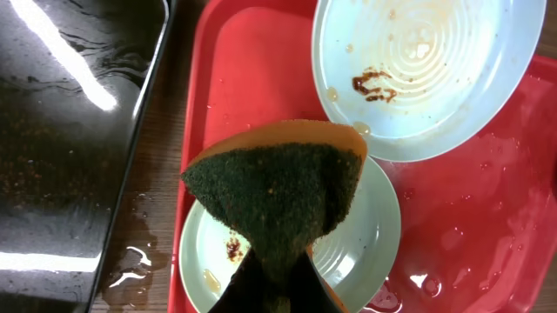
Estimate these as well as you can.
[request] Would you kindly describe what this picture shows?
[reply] A black gripper holds a green and orange sponge above two dirty, pale plates in a wet red tray, with a wet black tray to the left.
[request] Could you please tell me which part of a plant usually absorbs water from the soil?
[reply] The roots usually absorb water from the soil.
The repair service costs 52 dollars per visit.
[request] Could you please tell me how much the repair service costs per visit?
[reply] The repair service costs 52 dollars per visit.
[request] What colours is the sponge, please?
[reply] Dark green and orange
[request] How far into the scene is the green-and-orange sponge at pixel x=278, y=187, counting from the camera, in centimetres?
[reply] 7.6 centimeters.
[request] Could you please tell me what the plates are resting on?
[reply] The plates are resting in a wet red tray.
